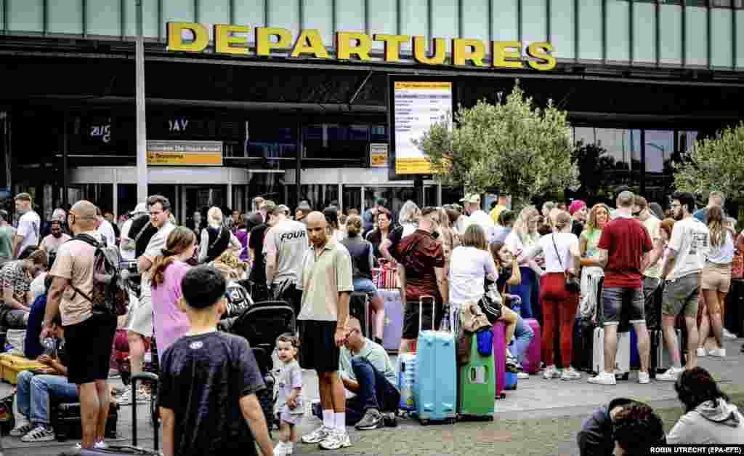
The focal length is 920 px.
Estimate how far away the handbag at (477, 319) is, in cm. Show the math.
Edge pixels: (460, 323), (491, 323)
Physical size: about 30.8 cm
Apparent size = 491 - 460 = 31 px
Distance from the camera = focal length * physical size / apparent size = 920 * 30.8 / 31 = 914.1 cm
